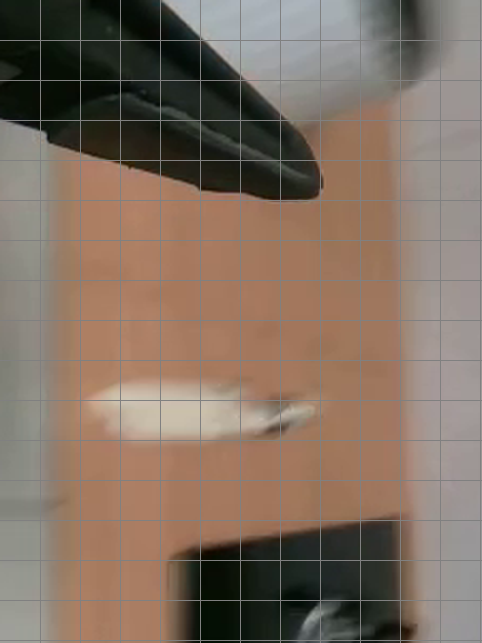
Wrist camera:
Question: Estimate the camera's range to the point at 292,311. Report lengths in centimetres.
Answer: 73.3 cm

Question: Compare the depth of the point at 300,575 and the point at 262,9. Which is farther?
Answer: the point at 300,575

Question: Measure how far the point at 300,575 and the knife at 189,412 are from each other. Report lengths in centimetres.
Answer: 23.9 cm

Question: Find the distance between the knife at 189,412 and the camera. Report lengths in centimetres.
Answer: 56.2 cm

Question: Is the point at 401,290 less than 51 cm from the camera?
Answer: no

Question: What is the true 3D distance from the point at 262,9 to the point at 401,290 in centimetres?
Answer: 58.6 cm

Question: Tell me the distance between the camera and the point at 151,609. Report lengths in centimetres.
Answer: 50.9 cm

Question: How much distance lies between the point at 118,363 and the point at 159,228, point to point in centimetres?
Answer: 12.2 cm

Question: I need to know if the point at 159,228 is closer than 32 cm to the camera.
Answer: no

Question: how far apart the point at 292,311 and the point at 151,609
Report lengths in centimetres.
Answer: 34.1 cm

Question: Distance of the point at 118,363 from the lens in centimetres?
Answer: 52.3 cm

